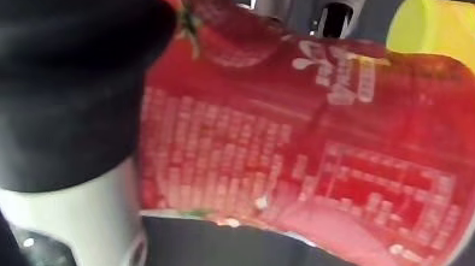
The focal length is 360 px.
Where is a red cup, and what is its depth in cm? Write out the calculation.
Pixel: (316, 171)
Edge pixels: (287, 235), (338, 41)
Size in the image = √((338 - 287)² + (235 - 41)²) = 201 px
Physical size ≈ 5.3 cm
Depth = focal length × physical size / size in the image = 360 × 5.3 / 201 = 9.5 cm
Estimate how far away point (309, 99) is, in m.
0.09
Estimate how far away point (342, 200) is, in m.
0.09
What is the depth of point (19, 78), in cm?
4.9
